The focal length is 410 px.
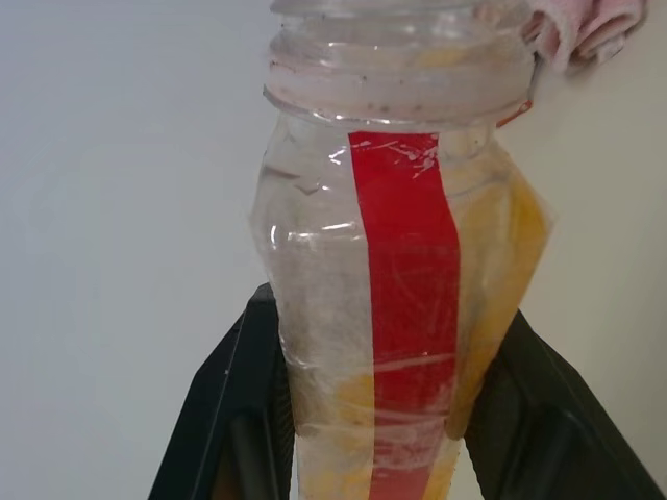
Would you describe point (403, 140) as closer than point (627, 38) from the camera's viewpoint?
Yes

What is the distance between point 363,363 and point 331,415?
1.3cm

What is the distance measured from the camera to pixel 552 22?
0.41 meters

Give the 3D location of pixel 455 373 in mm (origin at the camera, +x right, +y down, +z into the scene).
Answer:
(19, 19, 64)

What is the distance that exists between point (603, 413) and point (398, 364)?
3.2 cm

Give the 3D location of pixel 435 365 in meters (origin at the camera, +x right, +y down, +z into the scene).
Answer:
(0.015, 0.017, 0.063)

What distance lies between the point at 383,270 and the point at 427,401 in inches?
0.98

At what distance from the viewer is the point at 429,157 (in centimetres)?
6.2

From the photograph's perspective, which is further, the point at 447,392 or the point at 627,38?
the point at 627,38

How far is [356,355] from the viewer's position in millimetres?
63

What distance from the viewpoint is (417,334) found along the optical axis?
6.0cm

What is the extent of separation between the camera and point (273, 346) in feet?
0.22

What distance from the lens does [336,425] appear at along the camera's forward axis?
70 mm

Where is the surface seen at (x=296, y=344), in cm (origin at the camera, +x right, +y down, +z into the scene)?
(-0.6, 1.5, 6.6)

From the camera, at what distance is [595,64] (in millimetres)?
430

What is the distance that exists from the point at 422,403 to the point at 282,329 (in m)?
0.03

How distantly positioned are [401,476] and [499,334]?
0.114 ft

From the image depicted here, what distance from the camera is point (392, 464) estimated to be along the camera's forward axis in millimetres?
74

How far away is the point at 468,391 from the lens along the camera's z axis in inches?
2.66

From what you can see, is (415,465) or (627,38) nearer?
(415,465)
